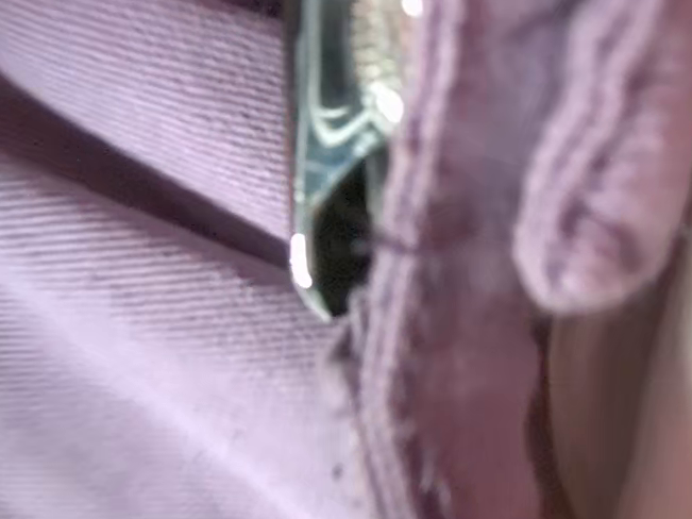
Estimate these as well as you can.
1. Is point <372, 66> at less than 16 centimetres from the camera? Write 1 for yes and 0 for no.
1
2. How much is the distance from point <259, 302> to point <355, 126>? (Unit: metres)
0.033 metres
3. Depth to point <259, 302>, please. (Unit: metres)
0.105 metres
